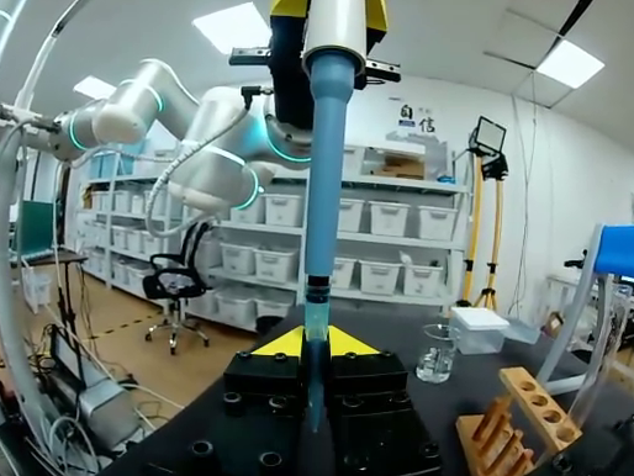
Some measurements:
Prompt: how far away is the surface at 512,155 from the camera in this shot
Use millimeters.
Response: Approximately 1978 millimeters.

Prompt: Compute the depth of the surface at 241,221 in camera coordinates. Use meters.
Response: It's 2.041 meters away.

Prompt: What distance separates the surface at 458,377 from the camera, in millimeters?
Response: About 340 millimeters from the camera.

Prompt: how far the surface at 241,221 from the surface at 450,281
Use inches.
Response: I get 72.6 inches.

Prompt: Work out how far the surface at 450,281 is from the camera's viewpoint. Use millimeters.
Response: I'd estimate 2028 millimeters.

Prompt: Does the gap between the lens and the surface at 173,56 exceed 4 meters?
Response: no

